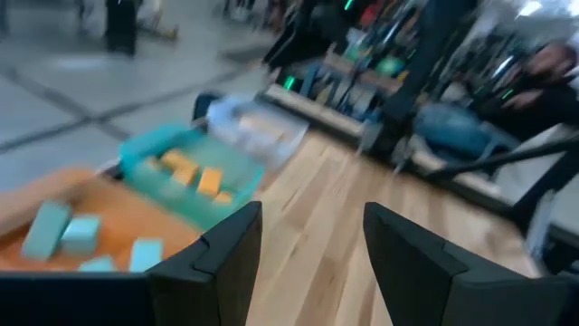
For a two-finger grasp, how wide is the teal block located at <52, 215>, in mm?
Around 32mm
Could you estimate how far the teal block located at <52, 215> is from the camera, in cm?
Around 31.8cm
